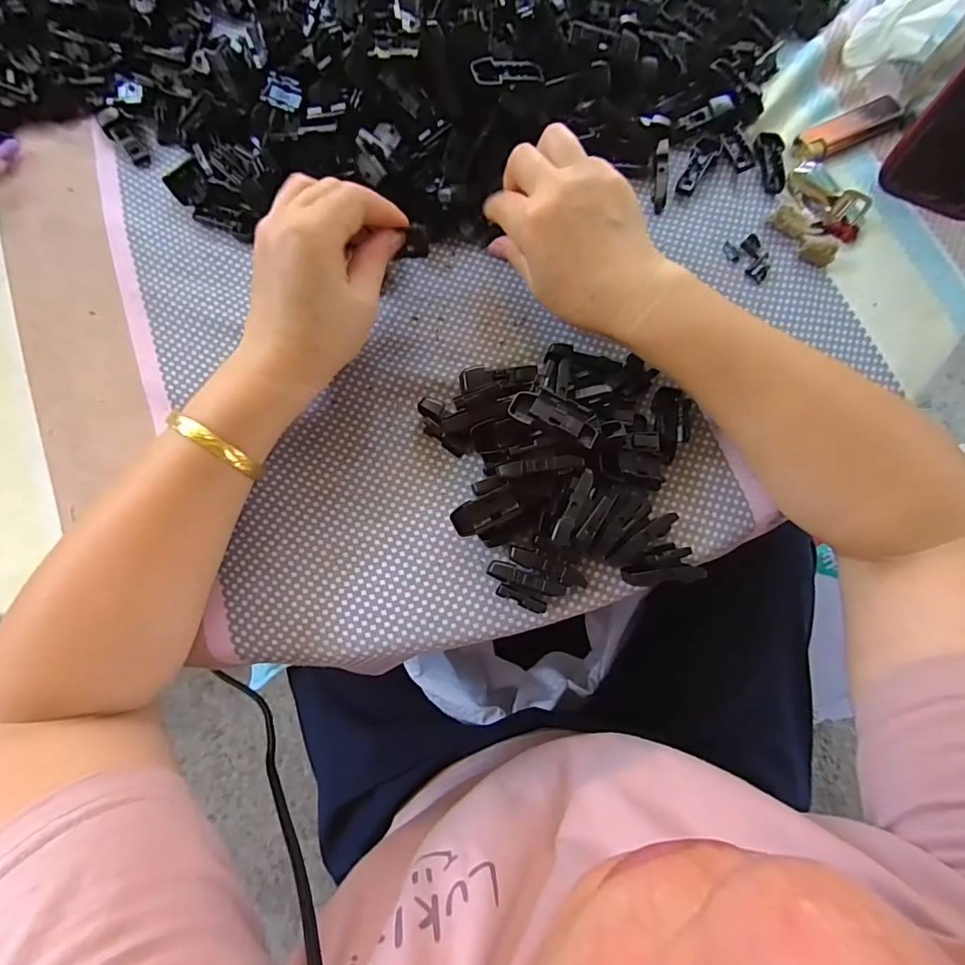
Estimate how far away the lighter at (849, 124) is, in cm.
34.0
